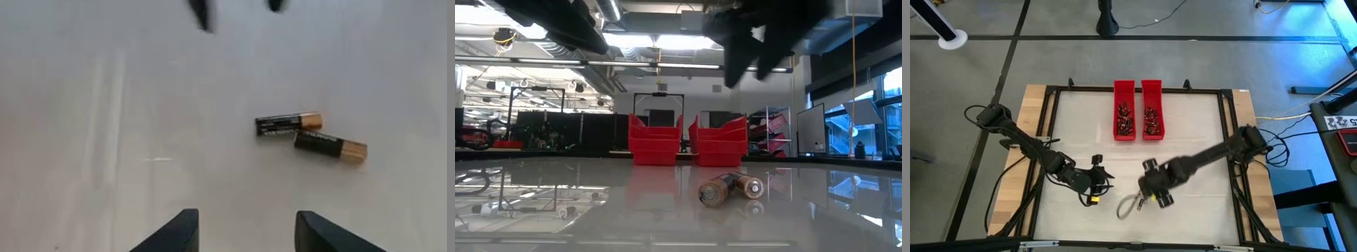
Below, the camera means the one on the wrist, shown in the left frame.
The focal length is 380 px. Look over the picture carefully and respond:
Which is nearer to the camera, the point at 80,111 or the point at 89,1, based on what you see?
the point at 80,111

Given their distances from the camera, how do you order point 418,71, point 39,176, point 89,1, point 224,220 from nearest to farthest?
point 224,220, point 39,176, point 418,71, point 89,1

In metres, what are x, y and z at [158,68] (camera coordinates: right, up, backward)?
(-0.058, 0.049, -0.340)

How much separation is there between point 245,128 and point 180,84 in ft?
0.235

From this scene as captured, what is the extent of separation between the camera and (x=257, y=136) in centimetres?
29.2

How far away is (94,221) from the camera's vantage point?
0.825ft

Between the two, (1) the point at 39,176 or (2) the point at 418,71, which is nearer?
(1) the point at 39,176

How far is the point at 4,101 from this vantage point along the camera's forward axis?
0.323 m

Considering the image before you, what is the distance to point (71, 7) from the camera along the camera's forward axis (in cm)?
39.9

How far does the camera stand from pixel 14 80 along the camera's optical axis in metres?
0.338

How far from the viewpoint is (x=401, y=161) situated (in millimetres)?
275

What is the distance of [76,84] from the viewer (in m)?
0.332

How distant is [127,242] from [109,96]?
0.434ft

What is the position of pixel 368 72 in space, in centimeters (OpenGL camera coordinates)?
(11.9, 4.3, -32.9)

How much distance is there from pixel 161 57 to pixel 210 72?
0.050 meters

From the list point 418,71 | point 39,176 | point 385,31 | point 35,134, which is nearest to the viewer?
point 39,176

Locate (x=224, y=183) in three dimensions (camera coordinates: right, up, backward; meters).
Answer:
(0.000, -0.040, -0.268)

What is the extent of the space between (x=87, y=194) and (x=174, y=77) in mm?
125

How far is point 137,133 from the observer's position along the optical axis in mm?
297

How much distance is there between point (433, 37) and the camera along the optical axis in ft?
1.155

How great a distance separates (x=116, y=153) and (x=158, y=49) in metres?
0.116

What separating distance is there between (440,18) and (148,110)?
276 millimetres

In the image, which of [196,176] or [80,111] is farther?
[80,111]
